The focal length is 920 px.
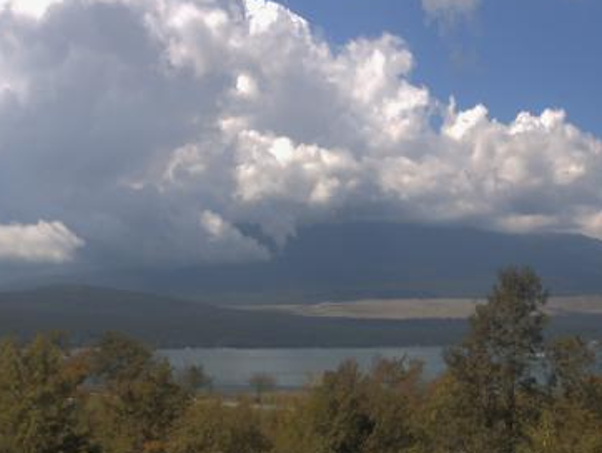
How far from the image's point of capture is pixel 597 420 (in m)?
34.6

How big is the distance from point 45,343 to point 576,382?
2421 cm

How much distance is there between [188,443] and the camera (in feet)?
99.5

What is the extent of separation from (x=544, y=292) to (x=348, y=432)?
13.0 metres

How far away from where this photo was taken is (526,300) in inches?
1664

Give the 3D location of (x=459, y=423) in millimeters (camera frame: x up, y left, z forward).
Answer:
(-8725, -7038, 40606)

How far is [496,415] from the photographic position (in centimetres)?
4086

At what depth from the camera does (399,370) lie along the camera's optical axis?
69.7 meters

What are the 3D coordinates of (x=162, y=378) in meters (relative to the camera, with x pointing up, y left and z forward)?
(-7.84, 7.14, 47.68)

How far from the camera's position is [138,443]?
42.3 meters

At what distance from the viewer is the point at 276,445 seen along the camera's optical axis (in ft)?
154

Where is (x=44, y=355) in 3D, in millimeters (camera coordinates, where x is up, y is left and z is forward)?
(-5423, 10802, 39083)

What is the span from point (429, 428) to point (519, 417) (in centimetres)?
425

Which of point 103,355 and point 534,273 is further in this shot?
point 103,355

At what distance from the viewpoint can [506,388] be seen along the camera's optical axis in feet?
134

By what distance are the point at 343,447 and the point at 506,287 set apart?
12.5 meters

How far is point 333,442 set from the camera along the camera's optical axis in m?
45.5

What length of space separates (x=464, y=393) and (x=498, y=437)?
104 inches

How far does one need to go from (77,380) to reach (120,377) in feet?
20.6

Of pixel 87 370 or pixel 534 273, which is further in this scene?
pixel 87 370

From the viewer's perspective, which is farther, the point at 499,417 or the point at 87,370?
the point at 87,370
